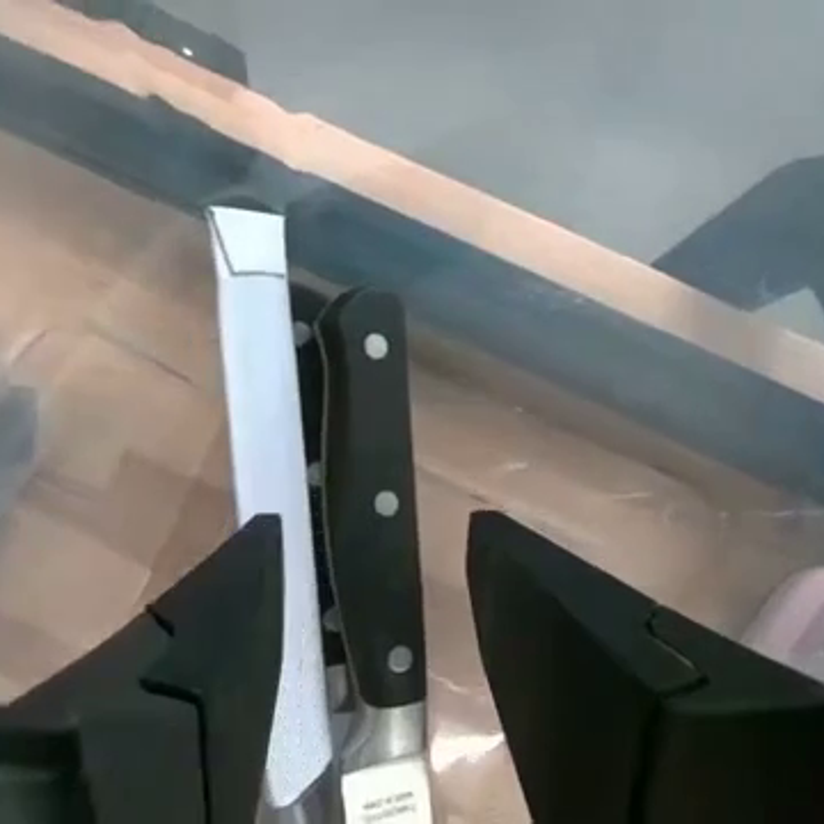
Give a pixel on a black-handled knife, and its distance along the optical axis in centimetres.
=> column 369, row 495, 17.2cm
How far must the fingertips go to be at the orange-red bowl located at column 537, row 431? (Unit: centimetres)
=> I don't see the orange-red bowl anywhere in the frame.
